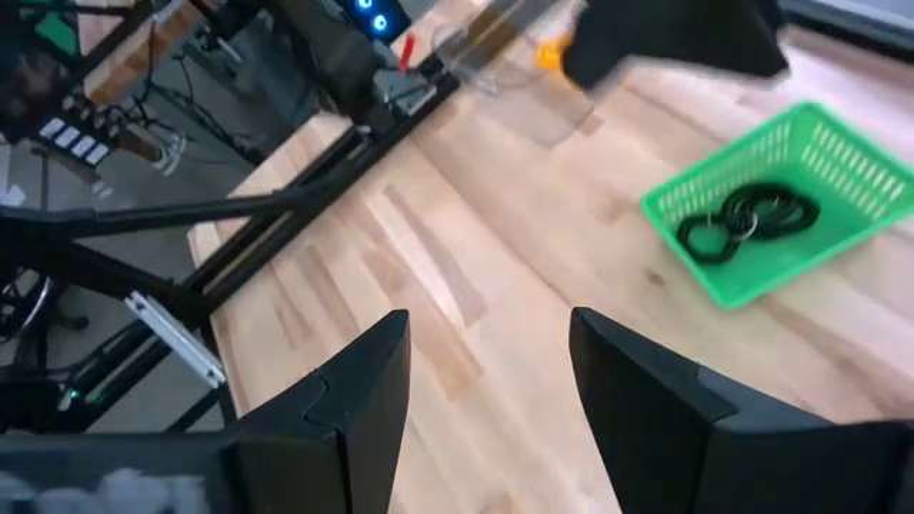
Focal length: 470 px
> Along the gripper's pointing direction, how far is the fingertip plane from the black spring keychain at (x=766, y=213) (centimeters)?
28.0
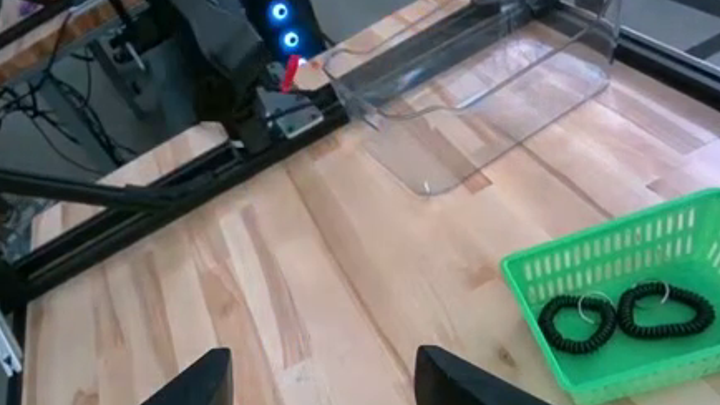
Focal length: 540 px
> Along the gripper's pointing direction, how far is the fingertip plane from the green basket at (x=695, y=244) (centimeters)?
27.7
